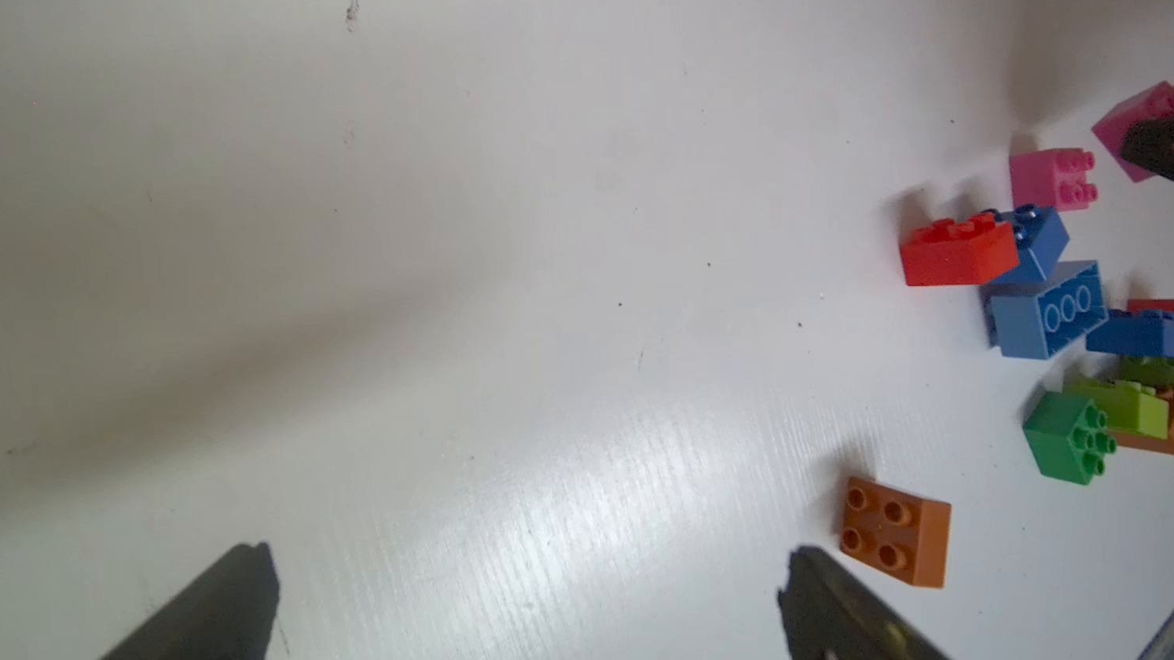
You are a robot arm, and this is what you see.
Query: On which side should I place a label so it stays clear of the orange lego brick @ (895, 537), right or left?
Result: Left
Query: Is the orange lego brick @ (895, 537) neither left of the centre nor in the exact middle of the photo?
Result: Yes
